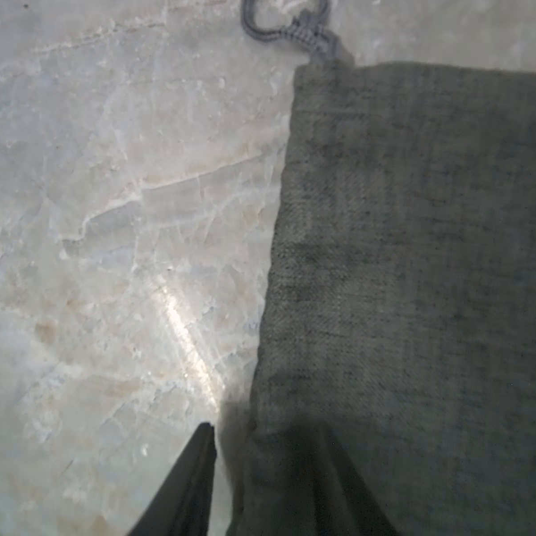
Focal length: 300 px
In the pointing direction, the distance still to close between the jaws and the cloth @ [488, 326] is 1.0 cm.
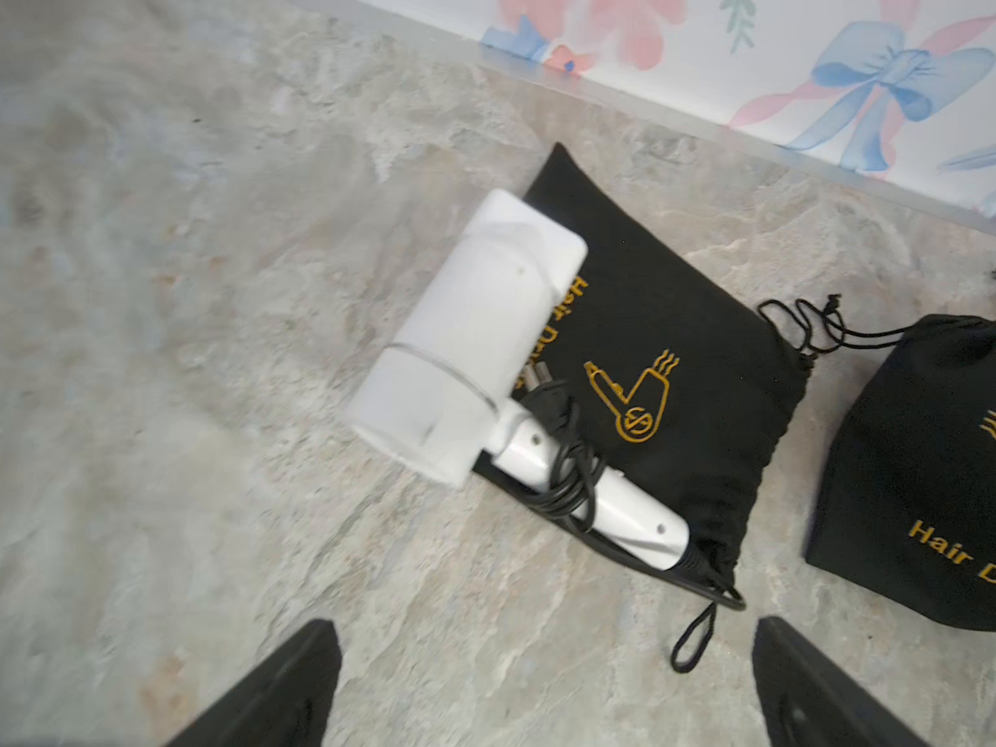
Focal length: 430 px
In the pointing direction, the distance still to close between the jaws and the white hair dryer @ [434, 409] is 10.5 cm.
